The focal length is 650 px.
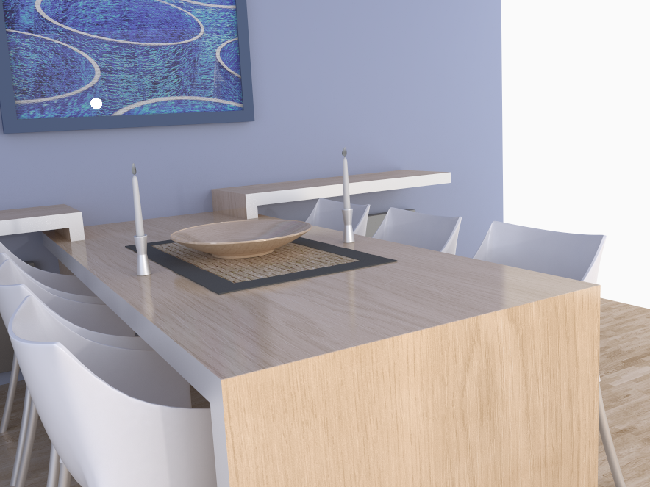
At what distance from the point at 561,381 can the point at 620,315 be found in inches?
93.9

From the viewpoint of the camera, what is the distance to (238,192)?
3.28 metres

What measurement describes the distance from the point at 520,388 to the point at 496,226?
0.82m

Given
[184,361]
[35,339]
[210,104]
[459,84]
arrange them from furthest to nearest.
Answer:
[459,84] > [210,104] > [35,339] > [184,361]

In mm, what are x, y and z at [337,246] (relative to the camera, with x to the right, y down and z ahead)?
(45, 10, 2309)

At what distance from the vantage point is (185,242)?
209 centimetres

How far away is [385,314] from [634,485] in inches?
45.3

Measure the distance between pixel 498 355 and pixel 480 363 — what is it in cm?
6

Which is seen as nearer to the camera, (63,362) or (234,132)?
(63,362)

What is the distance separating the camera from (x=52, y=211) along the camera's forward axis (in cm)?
283

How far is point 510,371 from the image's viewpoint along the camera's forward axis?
4.94 ft

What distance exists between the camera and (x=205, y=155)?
3499 mm

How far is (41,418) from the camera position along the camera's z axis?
1311mm

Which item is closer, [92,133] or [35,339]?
[35,339]

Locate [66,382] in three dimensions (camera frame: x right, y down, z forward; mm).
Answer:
(-467, 251, 1173)

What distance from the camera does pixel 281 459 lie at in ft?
4.00

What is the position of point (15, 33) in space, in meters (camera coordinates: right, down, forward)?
(-1.40, -0.95, 2.90)

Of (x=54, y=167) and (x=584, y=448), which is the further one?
(x=54, y=167)

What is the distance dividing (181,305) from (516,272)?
902 mm

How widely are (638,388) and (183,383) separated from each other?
6.46 ft

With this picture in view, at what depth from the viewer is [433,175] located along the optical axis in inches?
147

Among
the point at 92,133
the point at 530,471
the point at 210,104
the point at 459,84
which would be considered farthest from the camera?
the point at 459,84

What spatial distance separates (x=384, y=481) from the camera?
4.44 ft
